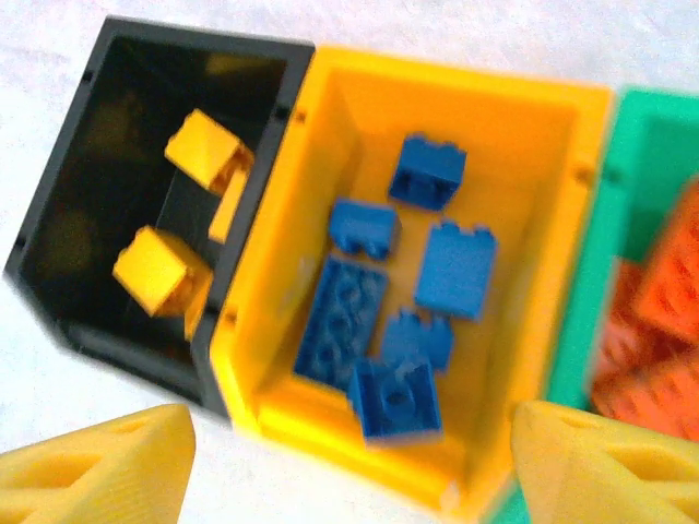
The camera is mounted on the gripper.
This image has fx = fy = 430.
the yellow lego at column 204, row 150 horizontal side vs hand: left
the yellow lego at column 204, row 150 offset from the fingertips along pointing direction: 17.8 centimetres
gripper approach offset of the yellow-orange bin at column 530, row 133: 11.5 centimetres
tool-frame move to the blue lego at column 428, row 177: right: 3.9 centimetres, up: 1.7 centimetres, forward: 14.1 centimetres
the yellow-orange bin at column 530, row 133 lateral side vs the fingertips: right
